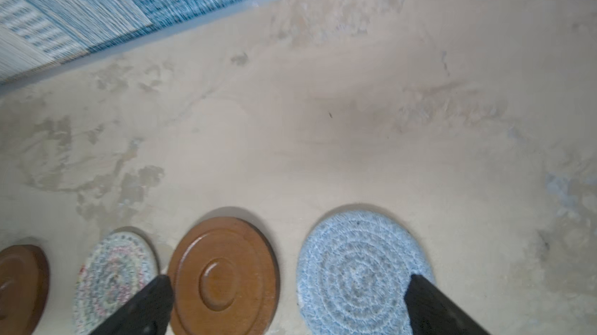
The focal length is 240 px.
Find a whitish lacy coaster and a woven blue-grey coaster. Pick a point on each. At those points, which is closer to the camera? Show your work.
Whitish lacy coaster: pixel (121, 266), depth ≈ 24.8 cm
Woven blue-grey coaster: pixel (361, 256), depth ≈ 19.3 cm
Compare the depths: 19.3 < 24.8
Closer to the camera: woven blue-grey coaster
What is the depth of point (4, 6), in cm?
32.5
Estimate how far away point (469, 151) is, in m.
0.198
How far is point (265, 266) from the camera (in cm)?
20.6
